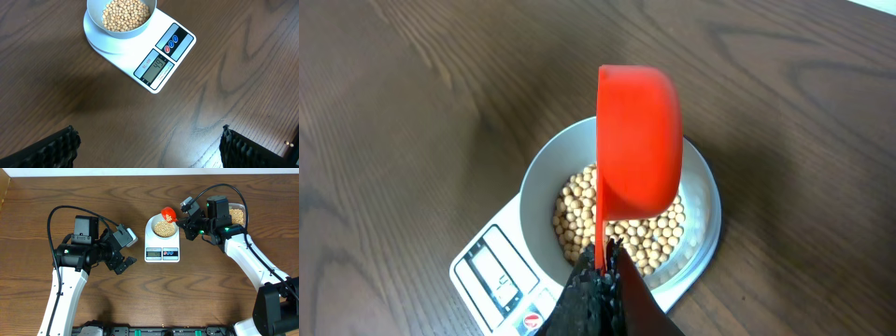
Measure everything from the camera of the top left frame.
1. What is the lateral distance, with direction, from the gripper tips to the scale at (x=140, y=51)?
2.1 cm to the left.
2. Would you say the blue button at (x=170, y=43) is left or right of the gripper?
Right, no doubt.
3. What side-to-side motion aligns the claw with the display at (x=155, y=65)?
1.0 cm to the right, approximately.
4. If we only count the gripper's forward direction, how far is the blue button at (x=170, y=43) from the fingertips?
24.7 cm or so.
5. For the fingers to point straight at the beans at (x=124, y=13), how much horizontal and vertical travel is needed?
You'd go 4.8 cm to the left and 6.6 cm up.
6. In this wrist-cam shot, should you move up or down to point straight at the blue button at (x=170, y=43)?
Up, toward the blue button at (x=170, y=43).
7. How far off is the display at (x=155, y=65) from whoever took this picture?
Somewhere near 30.3 cm.
